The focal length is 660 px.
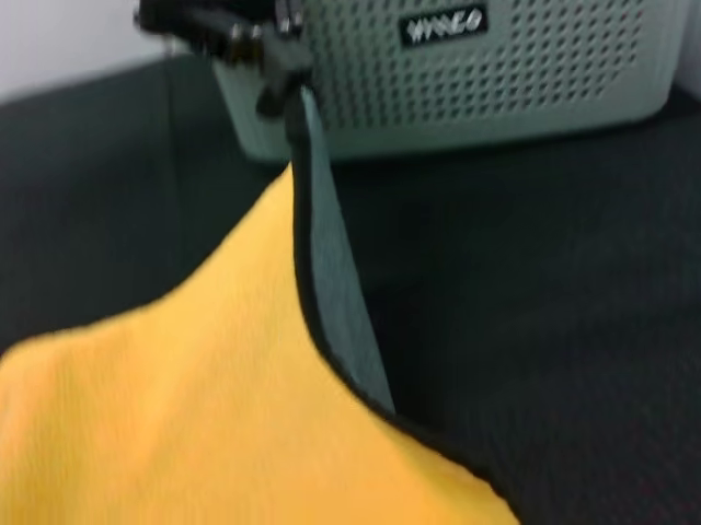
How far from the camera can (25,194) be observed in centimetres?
52.5

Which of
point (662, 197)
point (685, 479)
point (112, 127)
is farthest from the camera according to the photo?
point (112, 127)

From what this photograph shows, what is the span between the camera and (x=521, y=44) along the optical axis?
1.442 feet

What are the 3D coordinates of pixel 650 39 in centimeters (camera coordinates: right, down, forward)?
(19.3, -14.9, 44.2)

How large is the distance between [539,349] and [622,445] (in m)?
0.065

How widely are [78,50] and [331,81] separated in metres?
0.378

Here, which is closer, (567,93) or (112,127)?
(567,93)

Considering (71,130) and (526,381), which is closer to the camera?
(526,381)

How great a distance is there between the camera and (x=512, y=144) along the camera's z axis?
498 millimetres

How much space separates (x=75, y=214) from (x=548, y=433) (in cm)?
36.9

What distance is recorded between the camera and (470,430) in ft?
1.042

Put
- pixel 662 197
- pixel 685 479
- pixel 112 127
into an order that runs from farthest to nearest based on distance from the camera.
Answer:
1. pixel 112 127
2. pixel 662 197
3. pixel 685 479

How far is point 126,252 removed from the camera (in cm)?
45.2

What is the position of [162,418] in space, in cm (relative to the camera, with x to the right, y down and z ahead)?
(-9.2, 7.3, 31.4)

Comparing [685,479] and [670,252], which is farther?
[670,252]

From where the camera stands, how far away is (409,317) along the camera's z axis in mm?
378

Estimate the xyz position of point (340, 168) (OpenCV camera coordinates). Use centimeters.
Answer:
(-1.4, -7.3, 50.4)

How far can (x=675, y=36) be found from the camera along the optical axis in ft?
1.451

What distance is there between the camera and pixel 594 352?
1.137ft

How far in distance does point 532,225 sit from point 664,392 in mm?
141

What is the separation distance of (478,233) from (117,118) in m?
0.365

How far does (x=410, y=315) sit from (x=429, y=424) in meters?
0.076

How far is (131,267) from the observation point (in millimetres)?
439
